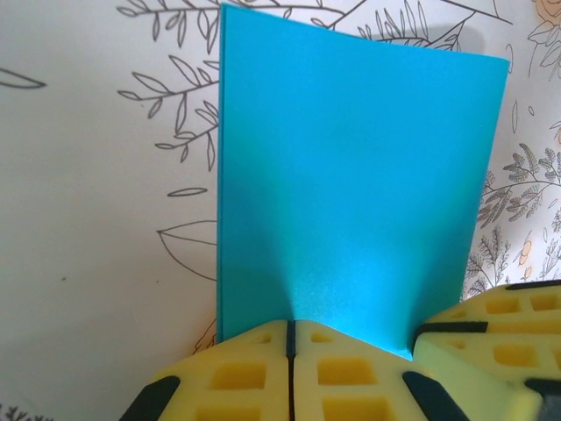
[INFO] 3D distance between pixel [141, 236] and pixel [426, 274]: 9.8 cm.
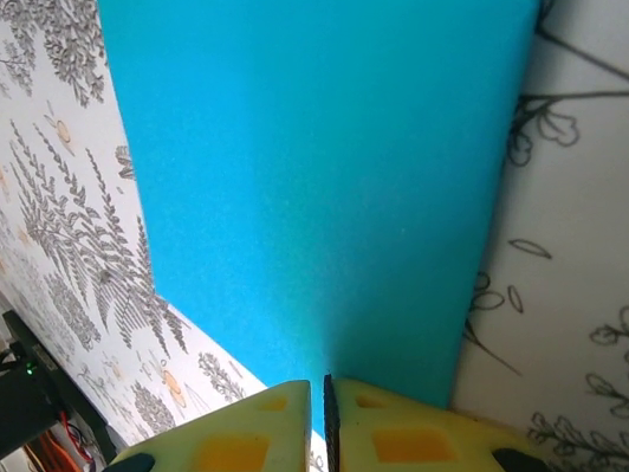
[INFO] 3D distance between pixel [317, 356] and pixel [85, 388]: 31.1 cm.
